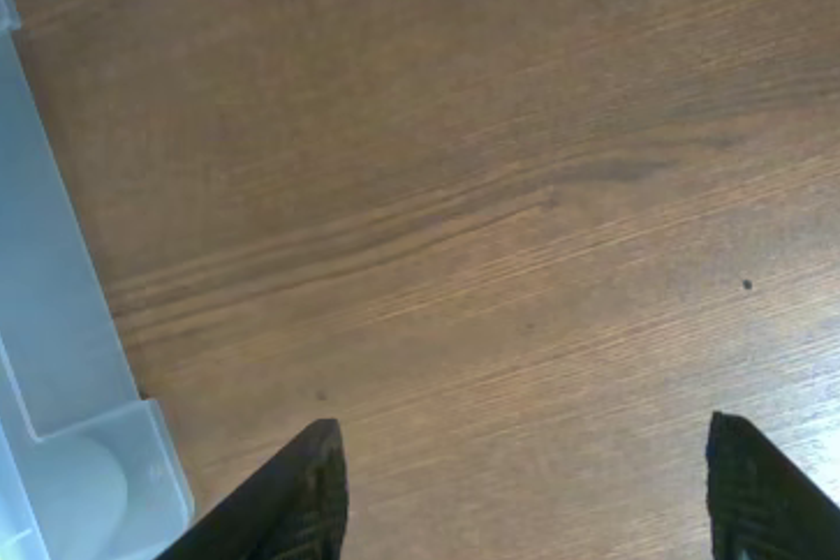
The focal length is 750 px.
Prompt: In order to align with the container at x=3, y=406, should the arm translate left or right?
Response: Left

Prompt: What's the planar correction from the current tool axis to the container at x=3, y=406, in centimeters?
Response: Left 18.2 cm; down 11.1 cm

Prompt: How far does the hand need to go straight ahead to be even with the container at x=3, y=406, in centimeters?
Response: 13.6 cm

